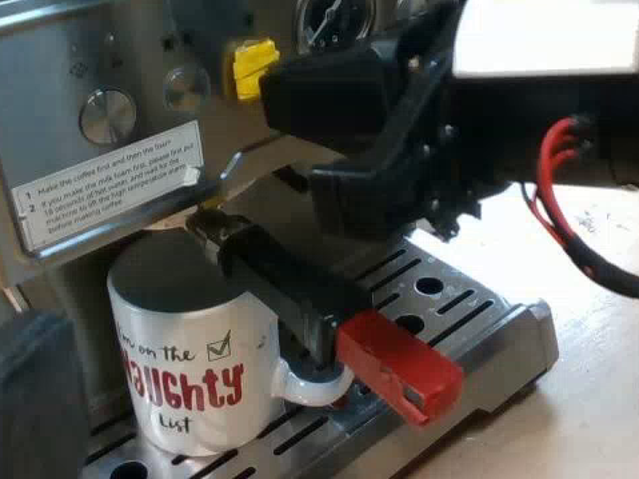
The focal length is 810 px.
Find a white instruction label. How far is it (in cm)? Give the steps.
Location: (107, 188)
Endpoints: (18, 222), (201, 153)
Apparent size = sqrt((201 - 18)^2 + (222 - 153)^2) = 196 px
Physical size: about 7.0 cm
Distance from the camera = focal length * physical size / apparent size = 810 * 7.0 / 196 = 28.9 cm
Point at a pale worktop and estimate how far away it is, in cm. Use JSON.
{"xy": [574, 399], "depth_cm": 52.3}
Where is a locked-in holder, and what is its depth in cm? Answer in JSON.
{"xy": [287, 279], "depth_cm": 31.6}
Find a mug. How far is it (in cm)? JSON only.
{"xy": [180, 359], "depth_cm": 38.9}
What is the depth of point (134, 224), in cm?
29.7
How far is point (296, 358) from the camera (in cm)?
48.2
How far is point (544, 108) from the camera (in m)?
0.231
